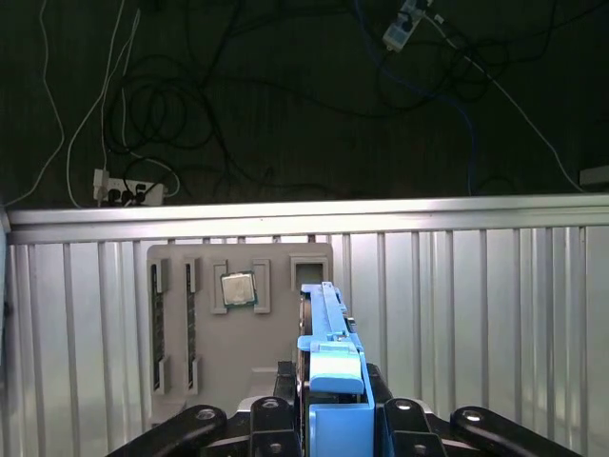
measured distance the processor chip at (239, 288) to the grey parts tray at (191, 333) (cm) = 7.2
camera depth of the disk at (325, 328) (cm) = 16.9
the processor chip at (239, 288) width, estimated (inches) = 1.4
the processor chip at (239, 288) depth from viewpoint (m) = 0.411
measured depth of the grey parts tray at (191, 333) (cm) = 41.2
